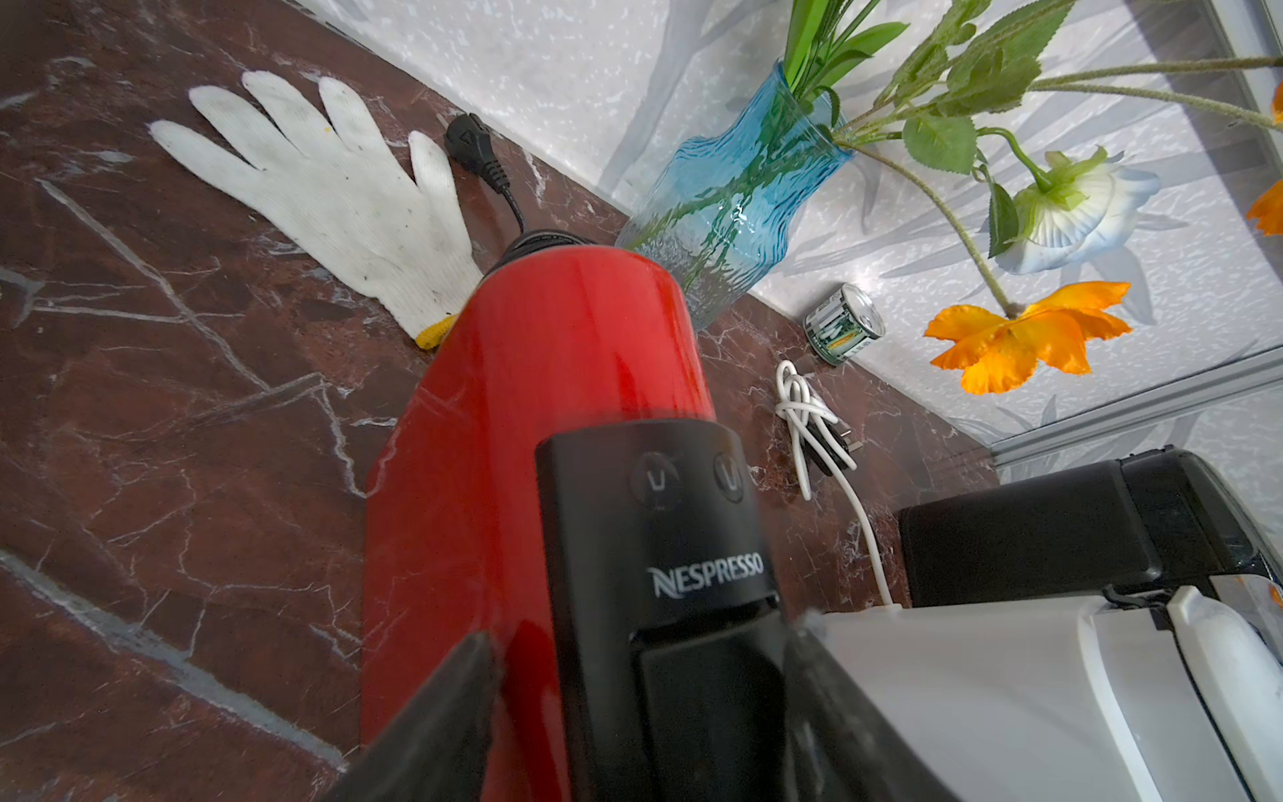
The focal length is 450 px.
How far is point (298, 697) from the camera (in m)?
0.201
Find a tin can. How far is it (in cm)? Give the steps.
Location: (844, 324)
Edges: (811, 344), (872, 304)
Size in the image = √((872 - 811)² + (344 - 304)²) = 73 px
Physical size ≈ 8.7 cm
Depth = focal length · physical size / size in the image = 450 · 8.7 / 73 = 53.6 cm
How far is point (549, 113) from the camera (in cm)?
44.1
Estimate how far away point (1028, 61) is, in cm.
20.7
